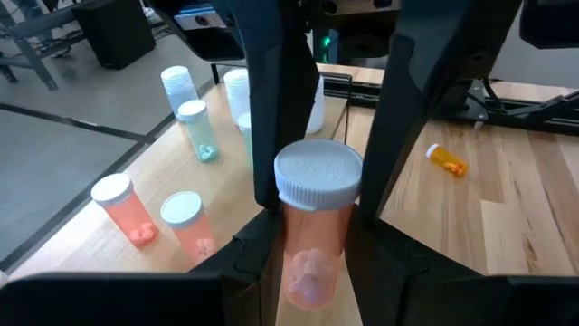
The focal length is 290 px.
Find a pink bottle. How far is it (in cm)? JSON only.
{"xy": [317, 163], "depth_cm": 8.9}
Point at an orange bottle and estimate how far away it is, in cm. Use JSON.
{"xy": [439, 155], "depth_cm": 48.2}
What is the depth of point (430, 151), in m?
0.491
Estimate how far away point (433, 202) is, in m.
0.433
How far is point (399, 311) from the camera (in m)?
0.064
